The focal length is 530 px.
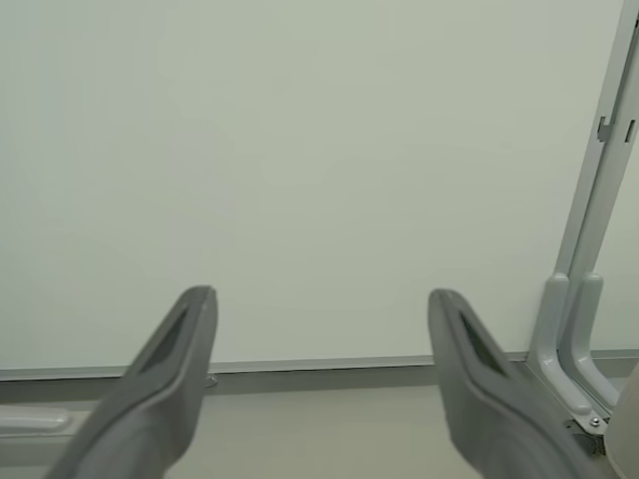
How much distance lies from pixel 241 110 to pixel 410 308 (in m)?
0.413

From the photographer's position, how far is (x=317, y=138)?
75.0 centimetres

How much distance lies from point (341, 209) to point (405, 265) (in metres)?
0.146

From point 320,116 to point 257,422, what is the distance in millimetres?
482

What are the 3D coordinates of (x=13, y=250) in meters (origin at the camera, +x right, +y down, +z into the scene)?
(-0.428, 0.015, 0.727)

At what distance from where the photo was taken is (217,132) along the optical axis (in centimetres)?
72.2

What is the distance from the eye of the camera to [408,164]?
786 millimetres

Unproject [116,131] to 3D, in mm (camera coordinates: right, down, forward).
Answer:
(-266, -141, 697)

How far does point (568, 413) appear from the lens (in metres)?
0.823

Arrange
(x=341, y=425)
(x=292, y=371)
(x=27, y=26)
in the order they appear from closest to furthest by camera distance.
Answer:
(x=27, y=26)
(x=341, y=425)
(x=292, y=371)

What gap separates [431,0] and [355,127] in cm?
18.7

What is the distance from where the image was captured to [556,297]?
89.9 centimetres

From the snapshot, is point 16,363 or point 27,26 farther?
point 16,363

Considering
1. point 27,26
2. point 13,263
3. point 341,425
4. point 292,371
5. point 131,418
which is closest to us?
point 131,418

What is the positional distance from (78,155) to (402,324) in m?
0.555

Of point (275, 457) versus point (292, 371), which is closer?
point (275, 457)

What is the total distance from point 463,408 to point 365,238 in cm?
73.2

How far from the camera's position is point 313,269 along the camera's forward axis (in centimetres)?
82.0

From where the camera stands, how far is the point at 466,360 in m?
0.087

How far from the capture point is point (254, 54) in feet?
2.283

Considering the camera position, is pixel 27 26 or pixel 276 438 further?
pixel 276 438

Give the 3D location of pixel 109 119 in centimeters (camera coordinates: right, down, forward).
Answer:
(-27.2, -15.6, 69.1)

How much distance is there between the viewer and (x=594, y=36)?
30.32 inches
